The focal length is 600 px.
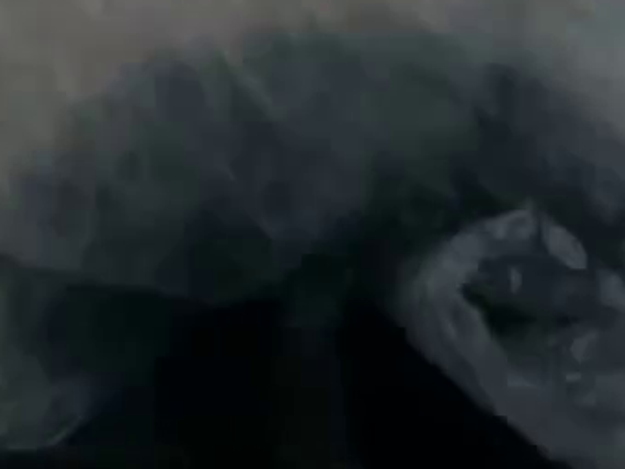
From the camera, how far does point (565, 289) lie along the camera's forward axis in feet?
0.49

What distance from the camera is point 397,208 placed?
0.495 ft

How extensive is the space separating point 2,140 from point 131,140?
34 mm

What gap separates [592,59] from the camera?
0.489ft

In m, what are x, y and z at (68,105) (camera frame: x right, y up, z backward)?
(-0.064, 0.034, -0.150)

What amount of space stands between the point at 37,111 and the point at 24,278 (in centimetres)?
4.5

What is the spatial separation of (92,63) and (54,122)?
1.9 centimetres

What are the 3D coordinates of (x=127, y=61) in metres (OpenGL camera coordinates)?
(-0.049, 0.045, -0.151)

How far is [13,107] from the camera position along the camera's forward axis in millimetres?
149

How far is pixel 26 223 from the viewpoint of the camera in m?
0.15

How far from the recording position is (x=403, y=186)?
0.15 meters

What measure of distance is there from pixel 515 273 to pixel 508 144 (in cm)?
3.1

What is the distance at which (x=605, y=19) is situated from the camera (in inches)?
5.92

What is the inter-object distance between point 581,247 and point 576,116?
3.1 centimetres

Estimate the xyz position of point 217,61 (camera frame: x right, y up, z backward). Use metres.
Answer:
(-0.025, 0.045, -0.152)

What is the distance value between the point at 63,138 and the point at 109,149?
1.3 cm

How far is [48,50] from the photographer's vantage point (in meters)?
0.15

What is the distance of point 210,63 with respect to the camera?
152 millimetres
